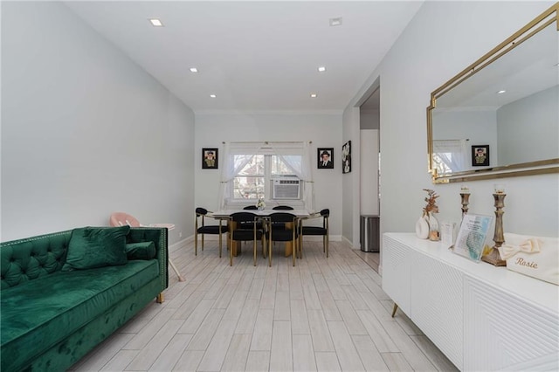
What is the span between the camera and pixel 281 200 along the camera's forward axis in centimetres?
594

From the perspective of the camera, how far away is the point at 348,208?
538 centimetres

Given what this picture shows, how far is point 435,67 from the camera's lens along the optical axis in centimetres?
226

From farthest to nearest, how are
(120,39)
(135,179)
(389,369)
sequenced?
1. (135,179)
2. (120,39)
3. (389,369)

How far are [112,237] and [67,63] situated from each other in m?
1.83

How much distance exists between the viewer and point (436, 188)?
7.42 ft

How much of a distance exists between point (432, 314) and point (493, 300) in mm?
550

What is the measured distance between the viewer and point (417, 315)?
70.9 inches

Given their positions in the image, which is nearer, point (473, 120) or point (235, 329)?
point (473, 120)

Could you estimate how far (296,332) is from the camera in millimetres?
2092

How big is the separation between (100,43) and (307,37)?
2470mm

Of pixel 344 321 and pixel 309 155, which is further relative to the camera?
pixel 309 155

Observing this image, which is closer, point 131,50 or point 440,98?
point 440,98

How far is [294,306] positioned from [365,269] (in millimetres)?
1629

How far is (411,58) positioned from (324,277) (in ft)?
9.36

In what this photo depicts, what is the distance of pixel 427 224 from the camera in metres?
2.17

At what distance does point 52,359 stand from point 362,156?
16.7 feet

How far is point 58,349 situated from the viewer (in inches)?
56.3

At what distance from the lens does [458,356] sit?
137cm

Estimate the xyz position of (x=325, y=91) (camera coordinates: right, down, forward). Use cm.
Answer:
(86, -177, 462)

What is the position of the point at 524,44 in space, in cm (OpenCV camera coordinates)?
(141, -82, 143)

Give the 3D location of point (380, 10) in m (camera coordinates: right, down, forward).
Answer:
(1.03, -1.79, 2.53)

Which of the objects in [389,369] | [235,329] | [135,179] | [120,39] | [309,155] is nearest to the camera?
[389,369]
